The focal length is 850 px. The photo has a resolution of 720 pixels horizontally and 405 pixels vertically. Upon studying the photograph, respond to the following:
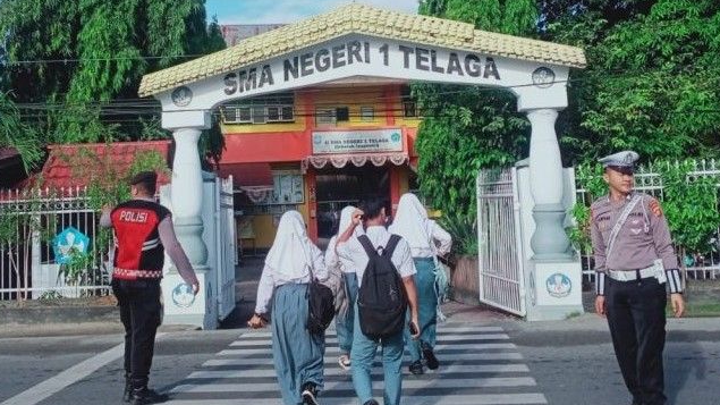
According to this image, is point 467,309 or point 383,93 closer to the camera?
point 467,309

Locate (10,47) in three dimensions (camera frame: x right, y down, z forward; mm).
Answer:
(-8779, -3904, 20976)

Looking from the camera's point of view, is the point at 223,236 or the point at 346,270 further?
the point at 223,236

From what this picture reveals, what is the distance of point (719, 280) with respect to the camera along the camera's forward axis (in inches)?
506

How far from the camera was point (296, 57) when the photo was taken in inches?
490

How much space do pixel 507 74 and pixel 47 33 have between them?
44.9 ft

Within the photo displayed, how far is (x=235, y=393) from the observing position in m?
7.50

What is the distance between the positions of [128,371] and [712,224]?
28.4 feet

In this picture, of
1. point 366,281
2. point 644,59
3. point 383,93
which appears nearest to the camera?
point 366,281

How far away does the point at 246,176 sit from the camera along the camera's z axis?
3223 cm

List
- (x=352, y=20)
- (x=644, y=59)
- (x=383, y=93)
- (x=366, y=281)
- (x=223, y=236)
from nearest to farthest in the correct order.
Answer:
1. (x=366, y=281)
2. (x=352, y=20)
3. (x=223, y=236)
4. (x=644, y=59)
5. (x=383, y=93)

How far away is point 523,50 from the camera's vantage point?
12.1m

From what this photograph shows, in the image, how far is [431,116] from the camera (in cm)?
1738

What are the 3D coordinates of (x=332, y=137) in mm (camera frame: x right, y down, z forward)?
(-1011, -2383, 31310)

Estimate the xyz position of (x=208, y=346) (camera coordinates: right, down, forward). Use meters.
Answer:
(-1.90, 1.80, 10.61)

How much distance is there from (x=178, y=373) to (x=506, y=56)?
6.54m

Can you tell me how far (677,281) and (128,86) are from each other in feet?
57.8

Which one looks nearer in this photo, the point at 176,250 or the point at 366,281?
the point at 366,281

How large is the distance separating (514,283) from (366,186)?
19.9 metres

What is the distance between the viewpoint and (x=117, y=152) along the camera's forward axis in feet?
48.2

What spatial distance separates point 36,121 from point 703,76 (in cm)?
1544

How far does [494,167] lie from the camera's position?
16009 millimetres

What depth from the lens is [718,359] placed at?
862cm
